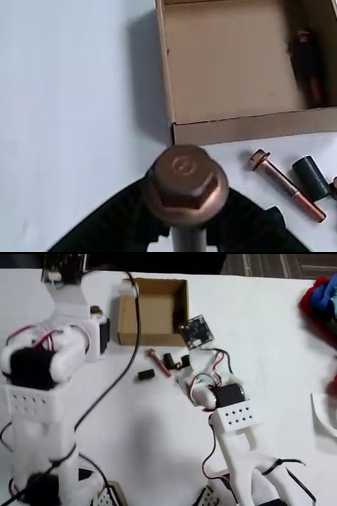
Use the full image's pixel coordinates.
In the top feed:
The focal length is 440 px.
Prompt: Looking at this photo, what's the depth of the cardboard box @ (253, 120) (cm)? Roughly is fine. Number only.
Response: 33

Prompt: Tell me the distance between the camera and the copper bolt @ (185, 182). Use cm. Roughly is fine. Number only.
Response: 10

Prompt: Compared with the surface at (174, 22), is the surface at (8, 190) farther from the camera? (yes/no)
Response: no

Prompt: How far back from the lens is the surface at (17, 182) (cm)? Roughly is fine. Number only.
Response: 35

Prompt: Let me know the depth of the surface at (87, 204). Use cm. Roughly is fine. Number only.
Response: 34

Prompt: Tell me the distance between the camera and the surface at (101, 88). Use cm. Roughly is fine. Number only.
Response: 38

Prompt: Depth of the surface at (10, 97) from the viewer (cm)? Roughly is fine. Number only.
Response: 37

